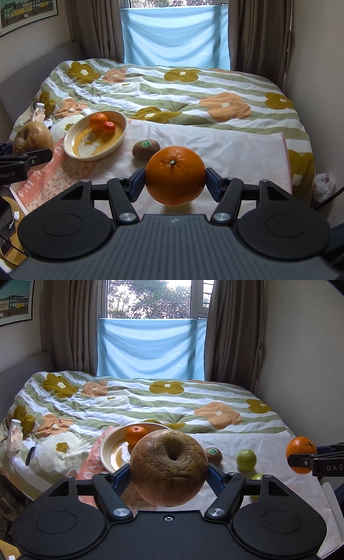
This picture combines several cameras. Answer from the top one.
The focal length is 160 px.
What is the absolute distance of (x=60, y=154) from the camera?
0.383 metres

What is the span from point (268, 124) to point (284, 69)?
81.6 centimetres

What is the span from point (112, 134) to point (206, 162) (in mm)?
266

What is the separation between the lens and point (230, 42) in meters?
1.201

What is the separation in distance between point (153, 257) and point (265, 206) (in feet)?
0.170

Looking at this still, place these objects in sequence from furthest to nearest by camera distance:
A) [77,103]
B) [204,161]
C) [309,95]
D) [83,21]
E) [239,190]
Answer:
[83,21]
[77,103]
[309,95]
[204,161]
[239,190]

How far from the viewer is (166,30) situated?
135.7cm

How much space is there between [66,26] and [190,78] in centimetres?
154.0

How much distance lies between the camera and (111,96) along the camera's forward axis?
100.8 centimetres

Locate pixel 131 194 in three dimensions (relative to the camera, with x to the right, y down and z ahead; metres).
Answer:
(-0.027, 0.040, 0.095)

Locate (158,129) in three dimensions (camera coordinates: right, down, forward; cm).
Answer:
(-4.0, -0.8, 44.2)

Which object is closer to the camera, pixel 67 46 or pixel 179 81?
pixel 179 81

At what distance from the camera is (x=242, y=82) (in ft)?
3.402

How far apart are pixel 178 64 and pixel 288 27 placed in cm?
114.8

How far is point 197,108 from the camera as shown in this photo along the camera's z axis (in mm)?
830

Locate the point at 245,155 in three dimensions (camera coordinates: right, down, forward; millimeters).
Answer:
(171, 55, 350)

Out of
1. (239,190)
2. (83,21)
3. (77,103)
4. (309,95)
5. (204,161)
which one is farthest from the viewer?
(83,21)

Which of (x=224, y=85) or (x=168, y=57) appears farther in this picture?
(x=168, y=57)

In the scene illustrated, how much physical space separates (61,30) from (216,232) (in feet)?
6.533

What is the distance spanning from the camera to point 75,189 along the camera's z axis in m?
0.075

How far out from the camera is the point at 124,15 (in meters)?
1.297

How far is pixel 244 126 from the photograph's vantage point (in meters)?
0.716

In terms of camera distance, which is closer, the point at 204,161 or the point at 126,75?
the point at 204,161
